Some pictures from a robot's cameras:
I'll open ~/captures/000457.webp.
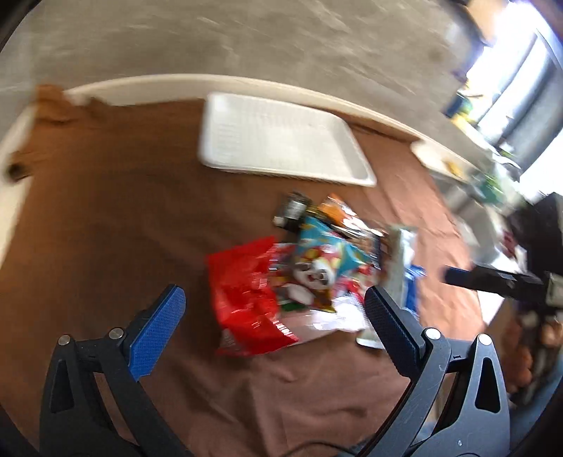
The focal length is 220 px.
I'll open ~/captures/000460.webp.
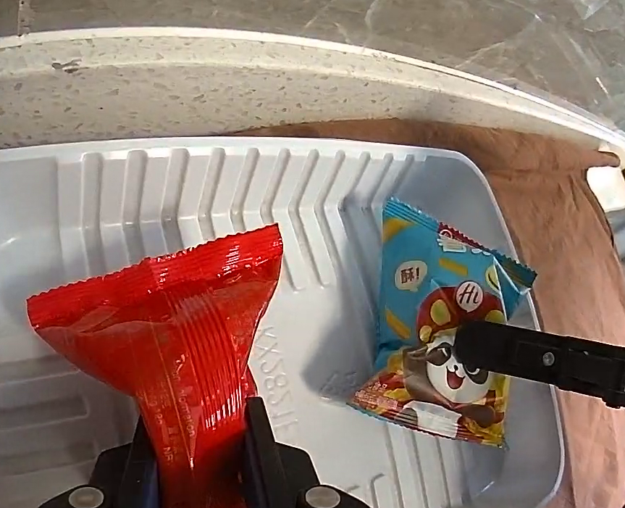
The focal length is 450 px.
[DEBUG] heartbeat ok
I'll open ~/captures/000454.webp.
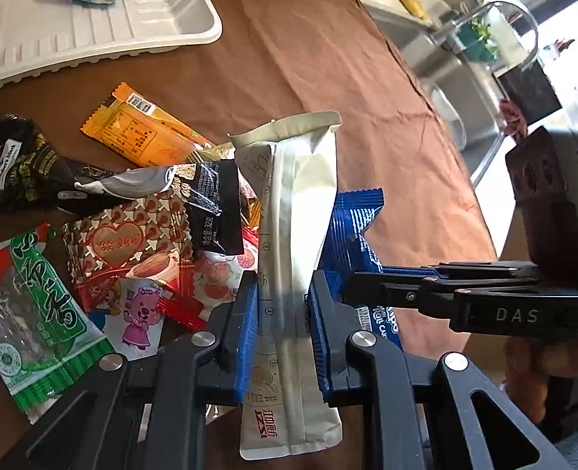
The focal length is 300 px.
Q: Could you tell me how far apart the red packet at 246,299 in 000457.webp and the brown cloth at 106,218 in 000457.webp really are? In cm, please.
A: 18.4
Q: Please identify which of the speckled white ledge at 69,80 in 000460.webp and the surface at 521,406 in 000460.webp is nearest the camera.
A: speckled white ledge at 69,80 in 000460.webp
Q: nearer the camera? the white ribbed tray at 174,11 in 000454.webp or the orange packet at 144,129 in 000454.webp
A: orange packet
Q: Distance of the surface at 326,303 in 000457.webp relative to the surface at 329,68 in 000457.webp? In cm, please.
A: 41.3
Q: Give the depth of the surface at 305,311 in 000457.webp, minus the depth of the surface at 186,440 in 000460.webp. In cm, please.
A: 11.8
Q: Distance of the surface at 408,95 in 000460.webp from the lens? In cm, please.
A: 22.1
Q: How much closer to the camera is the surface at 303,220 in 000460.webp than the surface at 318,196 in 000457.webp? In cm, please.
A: 10.5
